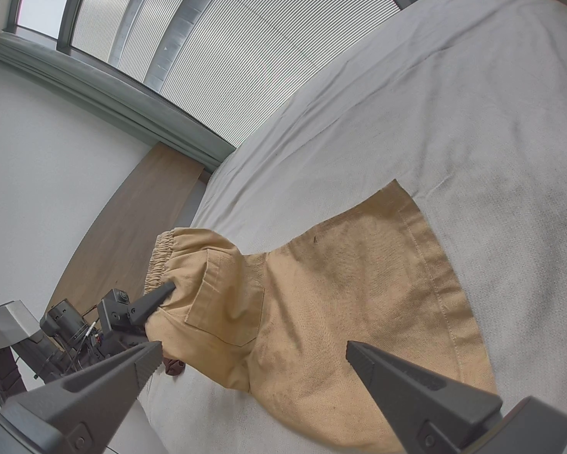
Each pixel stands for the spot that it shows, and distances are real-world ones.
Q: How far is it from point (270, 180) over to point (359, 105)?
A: Close to 29.0 centimetres.
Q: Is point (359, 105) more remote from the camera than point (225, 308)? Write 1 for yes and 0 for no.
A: 1
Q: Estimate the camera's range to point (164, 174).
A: Maybe 113.8 centimetres.
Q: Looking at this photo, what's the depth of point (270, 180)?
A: Estimated at 54.7 centimetres.
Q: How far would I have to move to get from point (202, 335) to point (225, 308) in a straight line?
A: It's about 4.8 centimetres.
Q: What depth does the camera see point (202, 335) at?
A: It's about 19.9 centimetres away.
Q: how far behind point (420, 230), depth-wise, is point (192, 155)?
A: 111.0 centimetres behind.
